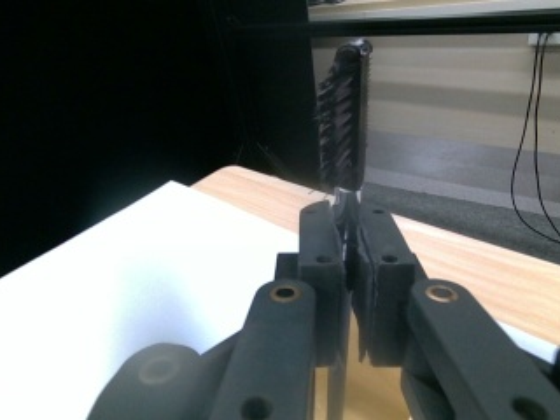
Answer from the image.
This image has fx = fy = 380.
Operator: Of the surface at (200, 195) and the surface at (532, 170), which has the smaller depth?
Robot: Between the surface at (200, 195) and the surface at (532, 170), the one that comes first in depth is the surface at (200, 195).
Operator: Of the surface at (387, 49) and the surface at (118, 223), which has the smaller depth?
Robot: Between the surface at (387, 49) and the surface at (118, 223), the one that comes first in depth is the surface at (118, 223).
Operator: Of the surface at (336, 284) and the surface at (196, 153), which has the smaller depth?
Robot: Between the surface at (336, 284) and the surface at (196, 153), the one that comes first in depth is the surface at (336, 284).
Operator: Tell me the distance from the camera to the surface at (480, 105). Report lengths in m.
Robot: The camera sees the surface at (480, 105) at a depth of 1.23 m.
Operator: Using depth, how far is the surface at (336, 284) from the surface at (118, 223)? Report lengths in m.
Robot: The straight-line distance between the surface at (336, 284) and the surface at (118, 223) is 0.48 m.
